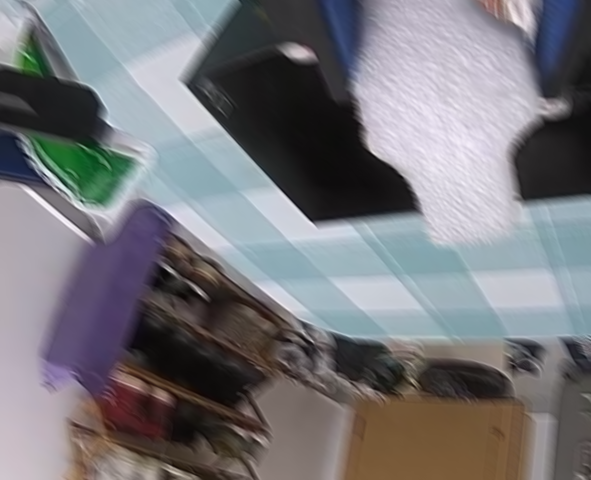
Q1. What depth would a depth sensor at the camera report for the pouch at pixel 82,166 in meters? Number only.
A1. 0.17

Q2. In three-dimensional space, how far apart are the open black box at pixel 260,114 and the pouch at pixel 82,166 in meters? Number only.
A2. 0.12

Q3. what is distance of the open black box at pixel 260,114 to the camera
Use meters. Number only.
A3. 0.27

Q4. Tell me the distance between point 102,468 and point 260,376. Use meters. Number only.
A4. 0.71

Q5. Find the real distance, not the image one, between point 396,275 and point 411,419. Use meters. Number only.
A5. 2.19

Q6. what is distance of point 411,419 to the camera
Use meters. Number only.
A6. 2.46

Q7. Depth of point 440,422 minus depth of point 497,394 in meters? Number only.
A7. 1.13

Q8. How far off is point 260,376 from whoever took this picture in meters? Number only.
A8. 1.88

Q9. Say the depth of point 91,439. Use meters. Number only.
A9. 1.43

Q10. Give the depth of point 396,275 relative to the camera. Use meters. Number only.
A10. 0.50

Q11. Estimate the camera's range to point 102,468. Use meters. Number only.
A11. 1.34

